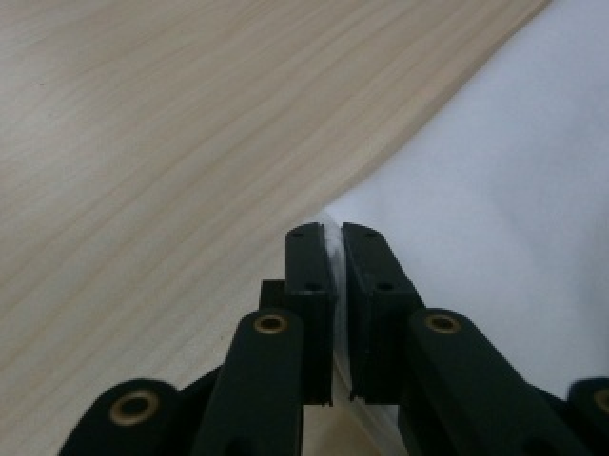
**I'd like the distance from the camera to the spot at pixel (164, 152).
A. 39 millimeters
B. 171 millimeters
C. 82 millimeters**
B

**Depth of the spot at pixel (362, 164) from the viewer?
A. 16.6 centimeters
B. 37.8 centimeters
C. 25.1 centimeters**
A

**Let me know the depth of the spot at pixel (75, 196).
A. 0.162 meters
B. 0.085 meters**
A

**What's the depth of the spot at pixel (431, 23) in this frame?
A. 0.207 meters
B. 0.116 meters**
A

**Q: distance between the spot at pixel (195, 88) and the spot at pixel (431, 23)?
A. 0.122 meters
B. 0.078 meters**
A

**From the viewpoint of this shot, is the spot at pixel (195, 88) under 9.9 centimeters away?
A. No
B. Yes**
A

